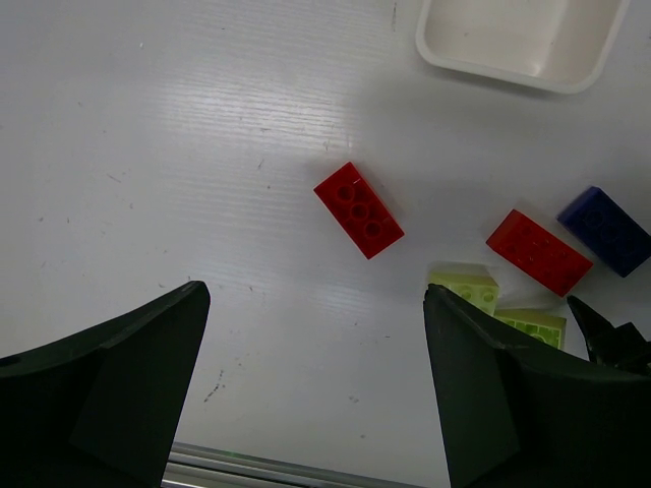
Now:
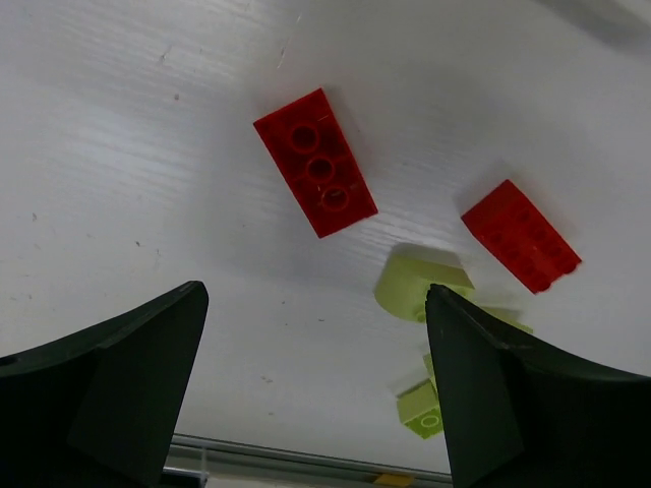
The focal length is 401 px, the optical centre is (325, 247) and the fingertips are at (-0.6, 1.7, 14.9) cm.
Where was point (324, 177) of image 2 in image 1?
[363, 216]
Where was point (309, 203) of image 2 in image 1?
[356, 236]
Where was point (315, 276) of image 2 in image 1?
[375, 295]
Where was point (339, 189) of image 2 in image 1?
[374, 223]
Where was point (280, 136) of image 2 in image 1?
[330, 195]
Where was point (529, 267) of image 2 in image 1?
[546, 271]
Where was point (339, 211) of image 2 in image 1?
[377, 238]
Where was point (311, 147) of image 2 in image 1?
[350, 198]
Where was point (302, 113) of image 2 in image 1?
[341, 178]
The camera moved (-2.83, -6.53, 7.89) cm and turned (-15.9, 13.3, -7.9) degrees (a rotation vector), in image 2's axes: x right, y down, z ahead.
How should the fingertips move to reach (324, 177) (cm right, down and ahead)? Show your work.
Same point in image 1: (363, 216)
Lens distortion: small
Without the rotation = (363, 216) rotated by (15.9, -13.3, 7.9) degrees = (281, 97)
Parallax in y = 97 - 177 = -80 px
Pixels from centre = 97 - 247 = -150 px
Depth = (focal length × move down - pixels from centre × move ahead) / parallax = (401 × (-6.53) - (-150) × 7.89) / (-80) = (-2618.53 - (-1183.5)) / (-80) = -1435.03 / (-80) = 17.9 cm
Right of the camera = (x - centre x) × depth / focal length = (324 - 325) × 17.9 / 401 = 0.0 cm
Down from the camera = (y - centre y) × depth / focal length = (177 - 247) × 17.9 / 401 = -3.1 cm
Offset = (right, down, depth) - fingertips = (0.0, -3.1, 17.9) - (-0.6, 1.7, 14.9) = (0.6, -4.8, 3.0) cm
Between the fingers? no
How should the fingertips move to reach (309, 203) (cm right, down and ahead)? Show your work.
Same point in image 1: (356, 236)
Lens distortion: small
Without the rotation = (356, 236) rotated by (15.9, -13.3, 7.9) degrees = (271, 118)
Parallax in y = 118 - 203 = -85 px
Pixels from centre = 118 - 247 = -129 px
Depth = (focal length × move down - pixels from centre × move ahead) / parallax = (401 × (-6.53) - (-129) × 7.89) / (-85) = (-2618.53 - (-1017.81)) / (-85) = -1600.72 / (-85) = 18.8 cm
Right of the camera = (x - centre x) × depth / focal length = (309 - 325) × 18.8 / 401 = -0.8 cm
Down from the camera = (y - centre y) × depth / focal length = (203 - 247) × 18.8 / 401 = -2.1 cm
Offset = (right, down, depth) - fingertips = (-0.8, -2.1, 18.8) - (-0.6, 1.7, 14.9) = (-0.2, -3.8, 3.9) cm
Between the fingers? no
